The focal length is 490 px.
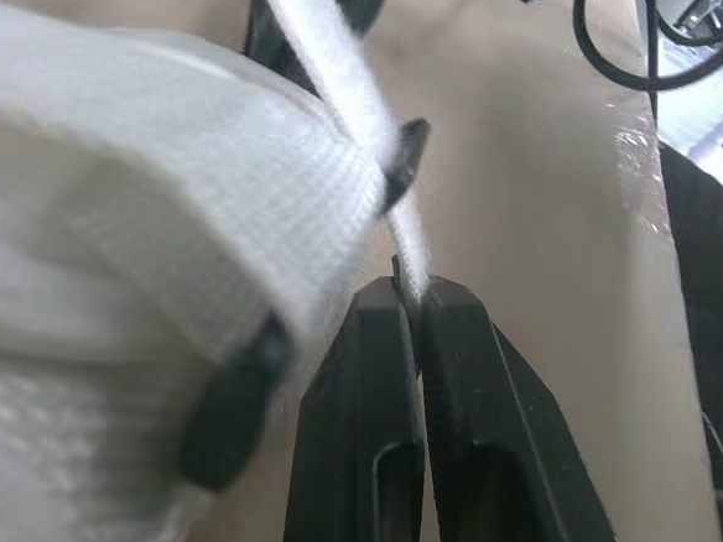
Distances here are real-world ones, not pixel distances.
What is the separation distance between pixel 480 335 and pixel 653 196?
19.9 cm

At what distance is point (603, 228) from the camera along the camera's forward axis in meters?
0.196

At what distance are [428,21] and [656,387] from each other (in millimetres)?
217

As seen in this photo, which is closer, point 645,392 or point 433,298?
point 433,298

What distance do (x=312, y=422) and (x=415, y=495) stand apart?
0.016 meters

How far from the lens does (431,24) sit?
0.267 metres

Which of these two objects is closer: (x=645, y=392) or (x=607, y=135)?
(x=645, y=392)

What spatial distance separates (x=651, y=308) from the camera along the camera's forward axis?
0.172 meters

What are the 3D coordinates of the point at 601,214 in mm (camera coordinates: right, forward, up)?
(100, 202, 23)

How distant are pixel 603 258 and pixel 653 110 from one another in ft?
0.505

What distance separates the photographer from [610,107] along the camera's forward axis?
0.270 m

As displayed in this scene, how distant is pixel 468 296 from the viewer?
0.262ft

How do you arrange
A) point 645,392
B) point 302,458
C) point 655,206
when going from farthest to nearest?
1. point 655,206
2. point 645,392
3. point 302,458

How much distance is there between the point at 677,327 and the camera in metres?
0.169

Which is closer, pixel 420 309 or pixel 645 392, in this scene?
pixel 420 309

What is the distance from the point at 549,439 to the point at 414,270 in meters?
0.033

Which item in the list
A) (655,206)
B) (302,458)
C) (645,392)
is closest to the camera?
(302,458)

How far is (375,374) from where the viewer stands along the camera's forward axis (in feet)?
0.215

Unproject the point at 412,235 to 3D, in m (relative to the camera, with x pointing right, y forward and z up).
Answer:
(0.009, 0.080, 0.006)

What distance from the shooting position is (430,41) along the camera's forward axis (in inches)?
10.01

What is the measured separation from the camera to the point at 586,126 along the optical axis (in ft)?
0.818

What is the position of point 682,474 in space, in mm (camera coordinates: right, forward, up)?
(87, 130, -55)

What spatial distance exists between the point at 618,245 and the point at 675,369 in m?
0.056
